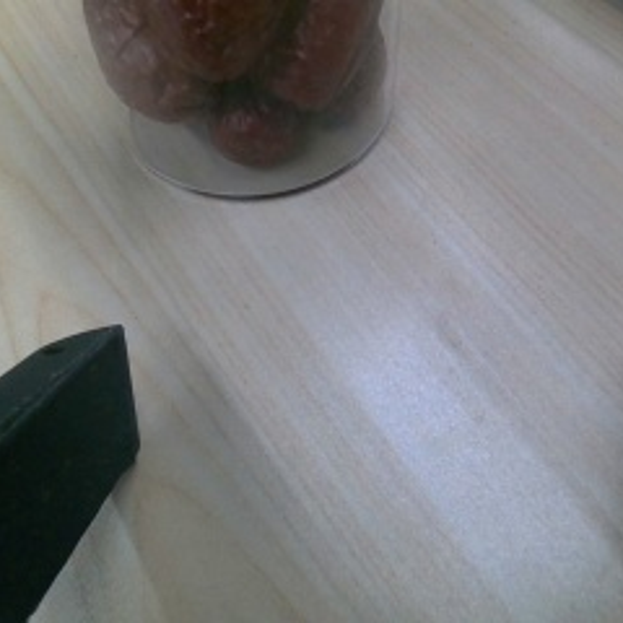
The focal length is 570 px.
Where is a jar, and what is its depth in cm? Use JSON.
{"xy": [250, 81], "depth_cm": 10.0}
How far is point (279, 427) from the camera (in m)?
0.098
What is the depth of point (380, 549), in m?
0.089
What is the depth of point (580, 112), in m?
0.131
